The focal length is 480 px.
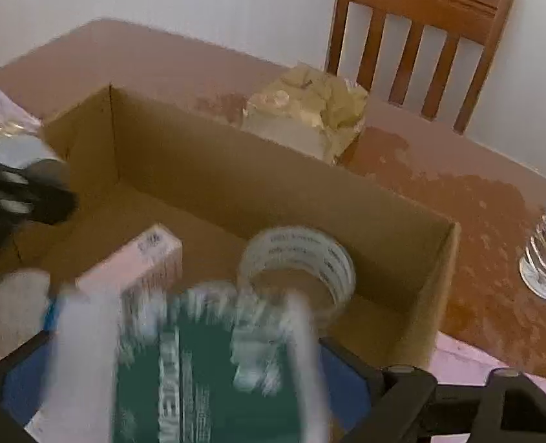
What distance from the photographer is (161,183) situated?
40.4 centimetres

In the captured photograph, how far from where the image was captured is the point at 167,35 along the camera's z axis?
681 millimetres

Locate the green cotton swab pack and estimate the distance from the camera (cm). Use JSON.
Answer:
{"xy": [204, 381], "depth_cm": 10.8}

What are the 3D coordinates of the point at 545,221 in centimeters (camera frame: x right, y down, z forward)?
(25.6, -0.1, 39.7)

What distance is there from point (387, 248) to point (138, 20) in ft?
4.063

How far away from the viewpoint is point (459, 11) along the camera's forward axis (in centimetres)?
90.1

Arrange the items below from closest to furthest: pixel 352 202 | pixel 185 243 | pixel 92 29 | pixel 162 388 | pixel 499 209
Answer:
1. pixel 162 388
2. pixel 352 202
3. pixel 185 243
4. pixel 499 209
5. pixel 92 29

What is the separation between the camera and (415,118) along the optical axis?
60.1 cm

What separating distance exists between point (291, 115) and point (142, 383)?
14.84 inches

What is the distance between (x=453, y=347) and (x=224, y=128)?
0.804ft

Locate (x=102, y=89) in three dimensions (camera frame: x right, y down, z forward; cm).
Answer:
(-13.1, -10.5, 35.1)

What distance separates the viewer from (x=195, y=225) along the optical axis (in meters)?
0.405

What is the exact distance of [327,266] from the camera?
363 millimetres

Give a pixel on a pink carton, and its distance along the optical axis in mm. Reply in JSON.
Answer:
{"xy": [139, 265], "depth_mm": 322}

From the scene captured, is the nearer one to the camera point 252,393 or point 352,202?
point 252,393

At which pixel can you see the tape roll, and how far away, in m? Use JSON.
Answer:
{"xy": [300, 262], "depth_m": 0.376}

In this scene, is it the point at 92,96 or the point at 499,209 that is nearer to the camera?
the point at 92,96

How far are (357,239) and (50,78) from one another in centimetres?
45.7

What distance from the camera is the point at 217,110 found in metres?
0.546

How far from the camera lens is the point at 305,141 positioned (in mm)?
451

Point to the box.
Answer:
(430,297)
